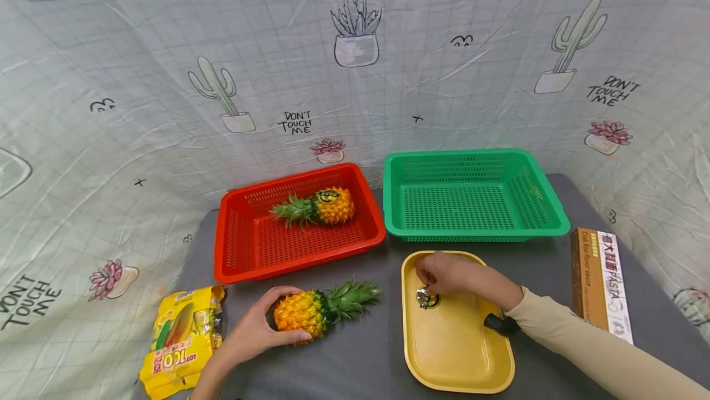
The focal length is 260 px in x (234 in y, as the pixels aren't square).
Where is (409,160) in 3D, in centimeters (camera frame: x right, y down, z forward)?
(13.5, -12.1, 68.3)

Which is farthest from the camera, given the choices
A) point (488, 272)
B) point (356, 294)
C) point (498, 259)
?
point (498, 259)

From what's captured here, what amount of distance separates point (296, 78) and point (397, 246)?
0.445 m

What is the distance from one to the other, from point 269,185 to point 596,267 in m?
0.731

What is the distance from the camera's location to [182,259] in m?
0.654

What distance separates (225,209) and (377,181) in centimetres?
39.4

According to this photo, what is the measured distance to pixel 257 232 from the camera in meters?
0.676

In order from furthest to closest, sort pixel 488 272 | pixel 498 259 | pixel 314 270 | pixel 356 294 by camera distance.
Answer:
pixel 314 270, pixel 498 259, pixel 356 294, pixel 488 272

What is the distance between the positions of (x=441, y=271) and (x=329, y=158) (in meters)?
0.393

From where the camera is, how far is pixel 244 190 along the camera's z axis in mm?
678

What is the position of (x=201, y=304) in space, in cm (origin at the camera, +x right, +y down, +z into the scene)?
(-30.9, 22.3, 51.5)

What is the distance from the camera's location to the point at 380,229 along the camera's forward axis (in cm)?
53.5

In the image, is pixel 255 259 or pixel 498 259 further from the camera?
pixel 255 259

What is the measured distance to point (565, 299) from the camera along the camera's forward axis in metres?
0.504

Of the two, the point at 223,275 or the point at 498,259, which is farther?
the point at 498,259

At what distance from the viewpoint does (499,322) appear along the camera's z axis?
414 millimetres

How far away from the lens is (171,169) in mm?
595

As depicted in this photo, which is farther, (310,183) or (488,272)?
(310,183)

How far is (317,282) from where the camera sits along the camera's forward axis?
55.3 cm

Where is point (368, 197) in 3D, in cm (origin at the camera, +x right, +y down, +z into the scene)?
(2.4, -1.0, 58.8)

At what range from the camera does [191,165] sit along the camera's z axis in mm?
608

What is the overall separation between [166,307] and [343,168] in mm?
505

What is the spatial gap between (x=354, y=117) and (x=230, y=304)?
0.530 metres
